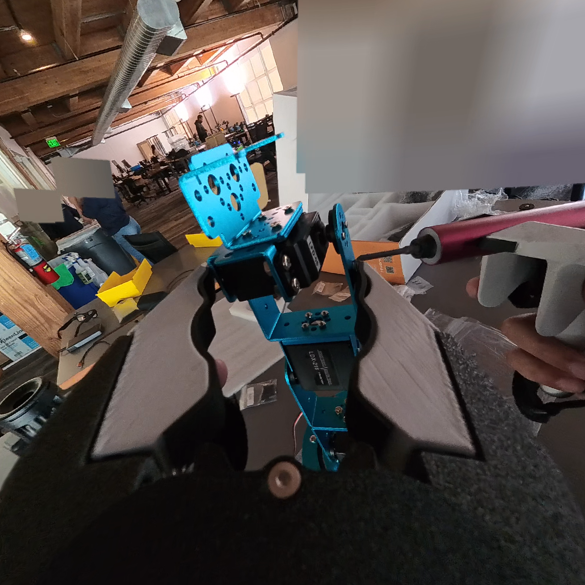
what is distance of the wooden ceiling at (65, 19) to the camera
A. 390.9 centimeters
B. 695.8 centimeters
A.
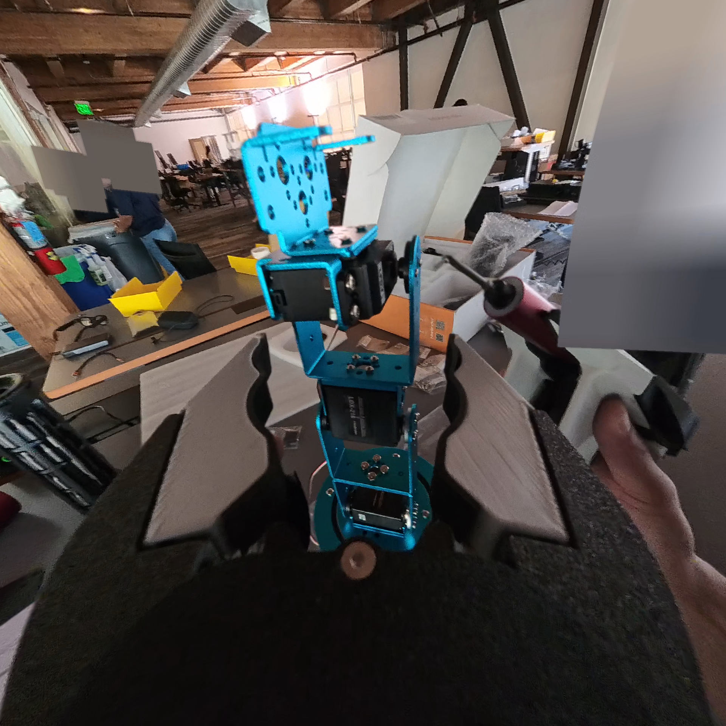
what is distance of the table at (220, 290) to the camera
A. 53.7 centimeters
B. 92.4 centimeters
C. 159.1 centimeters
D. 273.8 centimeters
C.
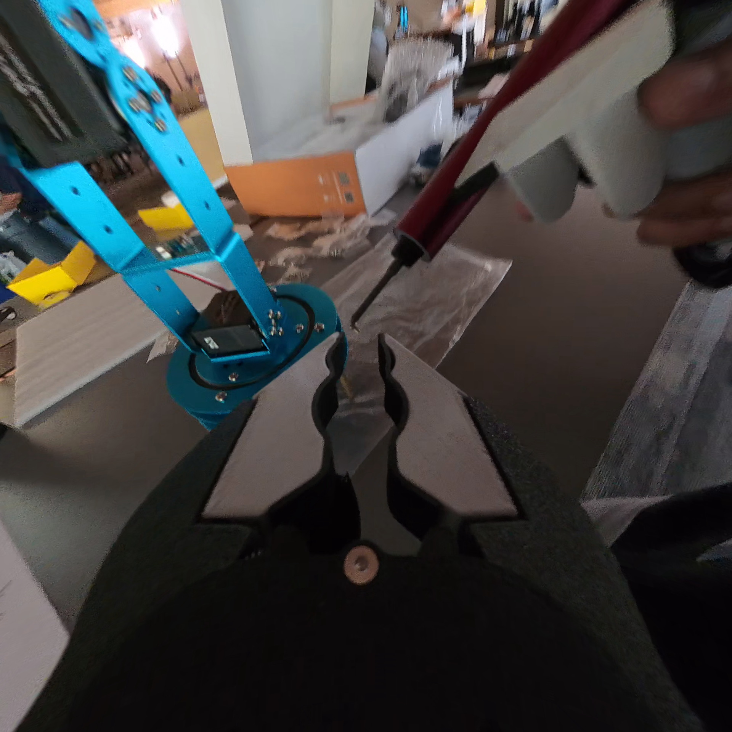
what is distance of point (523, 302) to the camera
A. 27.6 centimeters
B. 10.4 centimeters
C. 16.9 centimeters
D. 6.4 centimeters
A.
